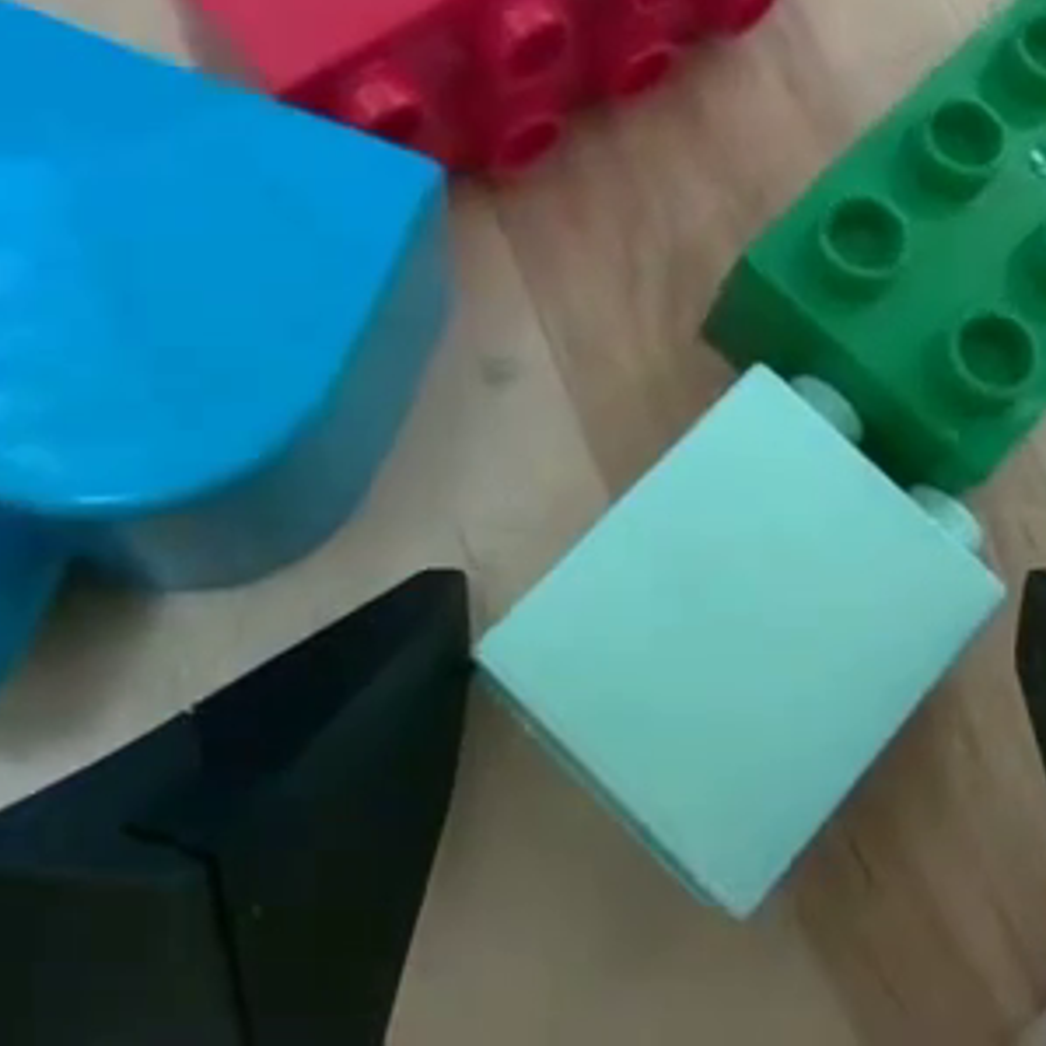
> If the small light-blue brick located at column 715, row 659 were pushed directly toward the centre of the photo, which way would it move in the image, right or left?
Left
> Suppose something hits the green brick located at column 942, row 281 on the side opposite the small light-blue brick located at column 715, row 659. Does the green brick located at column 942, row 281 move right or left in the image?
Left
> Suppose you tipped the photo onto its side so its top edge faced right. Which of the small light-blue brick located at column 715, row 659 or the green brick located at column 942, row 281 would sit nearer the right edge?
The green brick
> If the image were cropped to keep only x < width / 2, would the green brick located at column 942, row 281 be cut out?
Yes
